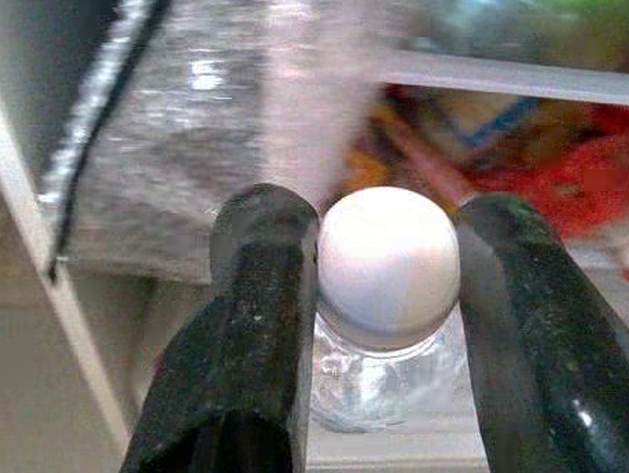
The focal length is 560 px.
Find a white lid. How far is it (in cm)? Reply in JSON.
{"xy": [389, 270], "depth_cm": 8.9}
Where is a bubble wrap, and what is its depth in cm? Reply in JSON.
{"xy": [252, 88], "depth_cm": 24.3}
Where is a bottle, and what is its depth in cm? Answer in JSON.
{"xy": [404, 235], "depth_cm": 9.2}
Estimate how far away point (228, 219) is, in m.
0.092
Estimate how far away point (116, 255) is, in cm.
30.7
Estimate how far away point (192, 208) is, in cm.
29.0
